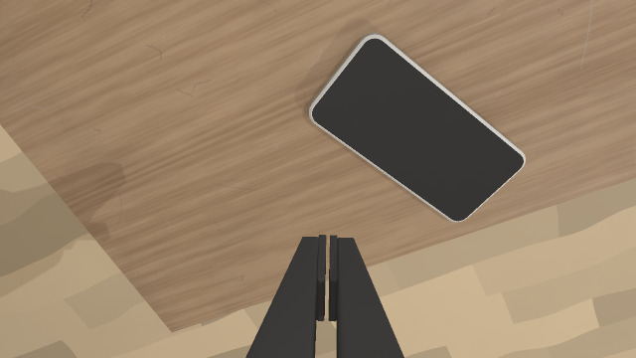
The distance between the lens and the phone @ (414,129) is 30 cm.
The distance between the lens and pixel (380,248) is 35 cm.
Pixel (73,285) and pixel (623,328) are 48 cm apart.
